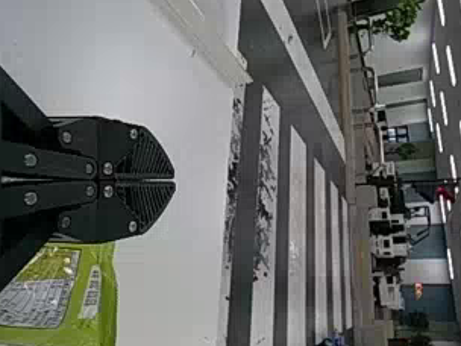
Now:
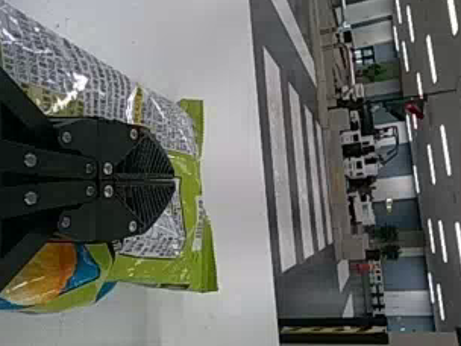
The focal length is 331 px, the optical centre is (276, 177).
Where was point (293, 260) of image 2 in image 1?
[303, 345]
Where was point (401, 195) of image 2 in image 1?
[432, 279]
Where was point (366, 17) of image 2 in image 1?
[400, 98]
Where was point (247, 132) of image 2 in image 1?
[202, 249]
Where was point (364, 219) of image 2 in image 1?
[390, 303]
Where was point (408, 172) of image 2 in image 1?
[441, 255]
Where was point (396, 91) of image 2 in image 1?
[430, 170]
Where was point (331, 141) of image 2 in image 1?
[357, 217]
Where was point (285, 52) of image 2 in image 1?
[314, 131]
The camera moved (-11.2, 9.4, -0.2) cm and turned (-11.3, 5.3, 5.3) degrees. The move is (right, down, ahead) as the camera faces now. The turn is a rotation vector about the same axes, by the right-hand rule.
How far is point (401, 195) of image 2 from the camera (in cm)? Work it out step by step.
Match in image 1: (432, 279)
Lens distortion: small
Corrected for the turn = (432, 279) rotated by (11.3, -5.3, -5.3) degrees = (396, 196)
Disparity in x = 396 - 401 = -5 px, too small to triangulate
Depth: about 1388.0 cm
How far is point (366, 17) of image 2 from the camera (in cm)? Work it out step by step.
Match in image 1: (400, 98)
Lens distortion: small
Corrected for the turn = (400, 98) rotated by (11.3, -5.3, -5.3) degrees = (363, 18)
Disparity in x = 363 - 366 = -3 px, too small to triangulate
Depth: about 1281.0 cm
